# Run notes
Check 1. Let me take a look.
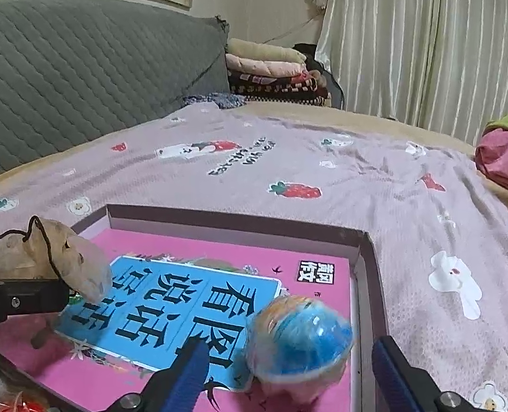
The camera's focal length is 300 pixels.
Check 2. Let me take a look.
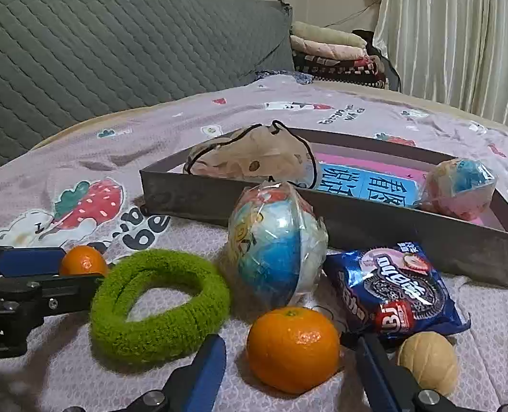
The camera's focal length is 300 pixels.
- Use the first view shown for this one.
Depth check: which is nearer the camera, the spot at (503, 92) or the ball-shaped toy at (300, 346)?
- The ball-shaped toy at (300, 346)
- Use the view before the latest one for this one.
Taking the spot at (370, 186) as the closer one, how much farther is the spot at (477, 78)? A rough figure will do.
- 145 centimeters
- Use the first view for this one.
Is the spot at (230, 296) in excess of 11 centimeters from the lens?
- Yes
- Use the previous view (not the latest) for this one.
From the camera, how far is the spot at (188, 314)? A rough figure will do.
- 20 centimeters
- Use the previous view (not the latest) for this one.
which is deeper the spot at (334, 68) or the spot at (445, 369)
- The spot at (334, 68)
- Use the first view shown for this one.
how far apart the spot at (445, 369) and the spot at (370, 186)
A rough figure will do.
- 36 centimeters
